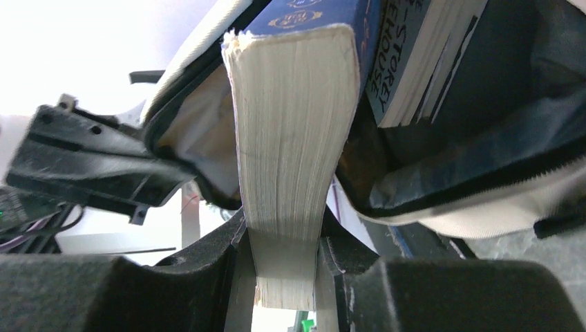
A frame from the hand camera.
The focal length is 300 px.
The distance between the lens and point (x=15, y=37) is 56.4 centimetres.
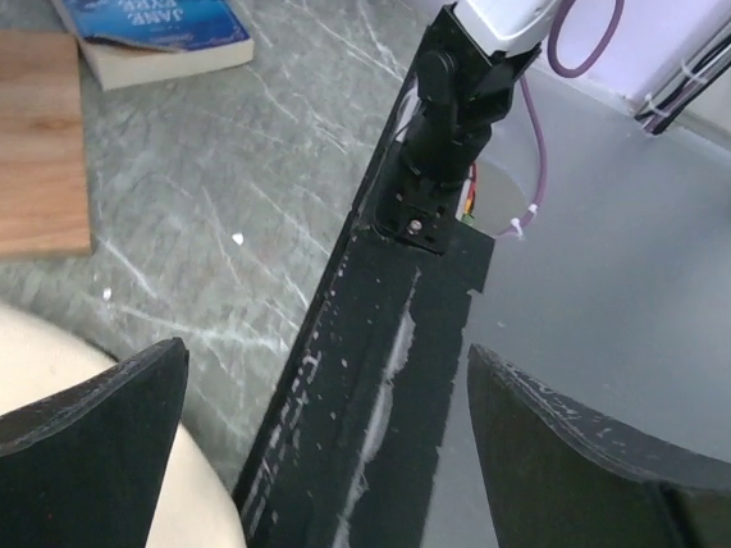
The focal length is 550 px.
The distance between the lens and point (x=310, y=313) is 42.3 centimetres.
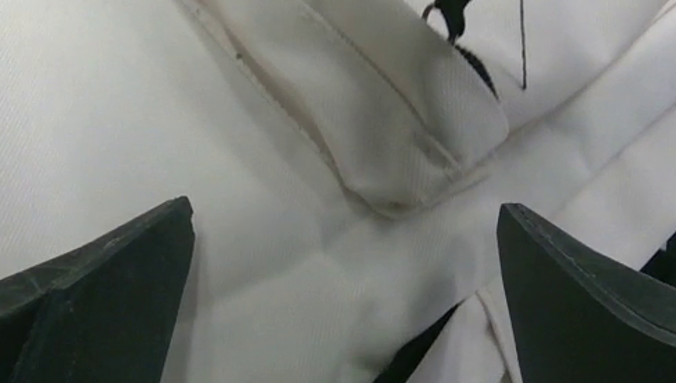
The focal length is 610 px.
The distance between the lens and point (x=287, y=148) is 17.8 centimetres.
